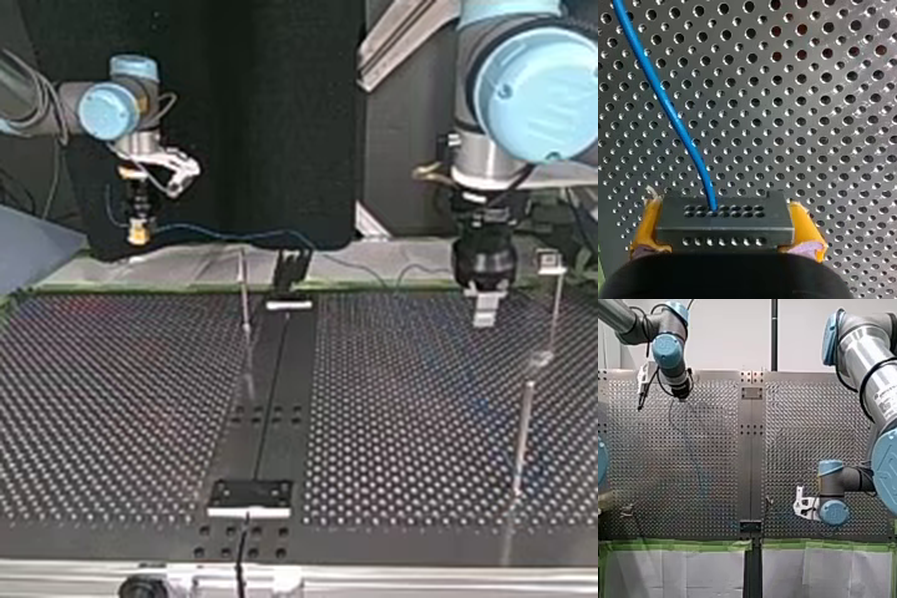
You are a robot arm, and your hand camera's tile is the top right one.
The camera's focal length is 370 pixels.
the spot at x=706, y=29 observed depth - 30.9 cm
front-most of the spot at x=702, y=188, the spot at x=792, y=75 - the spot at x=792, y=75
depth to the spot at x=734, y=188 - 39.3 cm
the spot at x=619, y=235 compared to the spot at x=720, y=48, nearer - the spot at x=720, y=48
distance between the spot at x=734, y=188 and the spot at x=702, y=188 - 3.5 cm
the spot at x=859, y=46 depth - 30.6 cm
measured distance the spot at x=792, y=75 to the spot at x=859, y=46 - 5.5 cm
